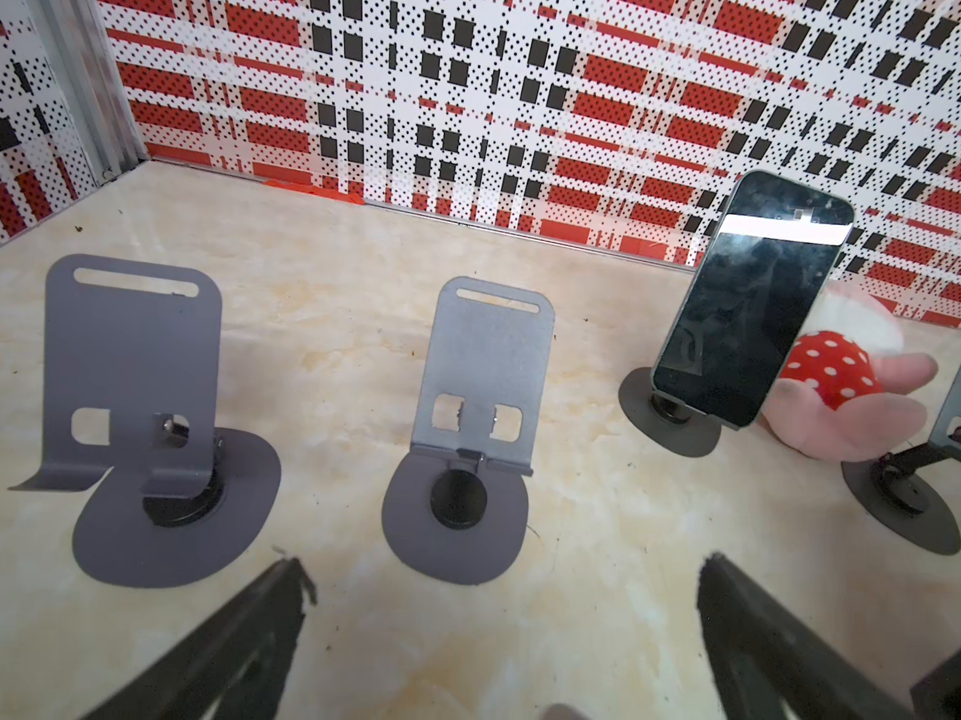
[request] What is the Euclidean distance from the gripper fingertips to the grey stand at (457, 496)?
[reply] 6.0 inches in a straight line.
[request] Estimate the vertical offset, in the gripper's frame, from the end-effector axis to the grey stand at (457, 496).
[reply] It's 3.7 inches down in the gripper's frame.
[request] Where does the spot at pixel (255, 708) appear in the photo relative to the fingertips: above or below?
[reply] In the photo, the spot at pixel (255, 708) is below the fingertips.
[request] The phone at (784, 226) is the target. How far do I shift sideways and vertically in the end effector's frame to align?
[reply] You'd move 7.1 inches right and 1.3 inches up.
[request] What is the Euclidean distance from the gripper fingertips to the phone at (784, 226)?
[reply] 10.7 inches in a straight line.
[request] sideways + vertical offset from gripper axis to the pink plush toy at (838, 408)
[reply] It's 9.7 inches right and 3.4 inches down.
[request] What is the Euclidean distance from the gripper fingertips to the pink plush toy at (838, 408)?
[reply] 12.6 inches in a straight line.
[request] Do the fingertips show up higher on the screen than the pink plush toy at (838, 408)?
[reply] No.
